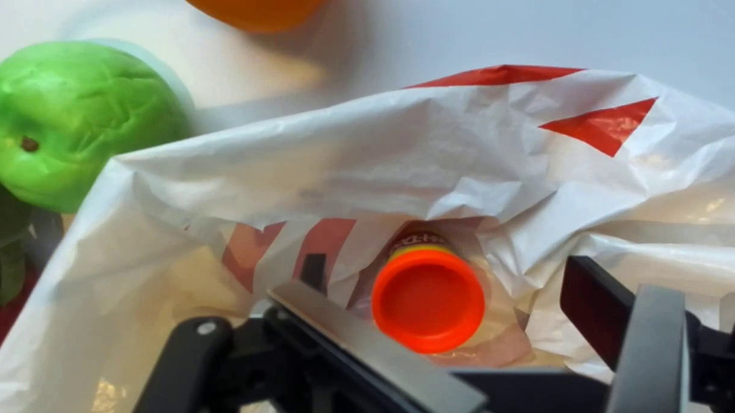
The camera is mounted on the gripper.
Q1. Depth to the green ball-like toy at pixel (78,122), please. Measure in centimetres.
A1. Measured from the camera, the green ball-like toy at pixel (78,122) is 17.2 cm away.

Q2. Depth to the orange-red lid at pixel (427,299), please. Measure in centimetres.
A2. Measured from the camera, the orange-red lid at pixel (427,299) is 19.8 cm away.

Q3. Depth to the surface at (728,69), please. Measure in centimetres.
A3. Measured from the camera, the surface at (728,69) is 21.2 cm away.

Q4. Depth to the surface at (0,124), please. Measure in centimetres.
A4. Measured from the camera, the surface at (0,124) is 17.3 cm away.

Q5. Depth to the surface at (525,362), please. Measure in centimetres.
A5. Measured from the camera, the surface at (525,362) is 24.4 cm away.

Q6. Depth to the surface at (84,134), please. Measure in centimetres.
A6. Measured from the camera, the surface at (84,134) is 17.3 cm away.

